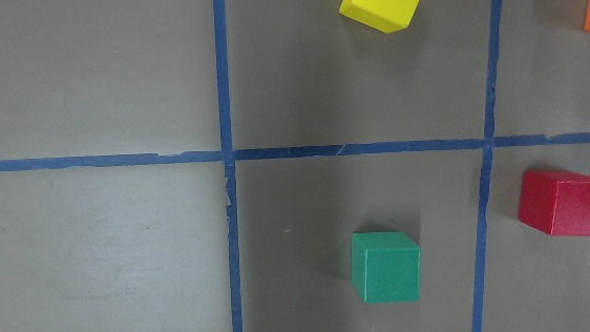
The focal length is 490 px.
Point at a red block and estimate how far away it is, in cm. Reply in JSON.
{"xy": [555, 196], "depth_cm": 41.6}
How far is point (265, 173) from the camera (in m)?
0.447
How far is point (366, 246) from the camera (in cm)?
42.4
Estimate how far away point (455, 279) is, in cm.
47.8
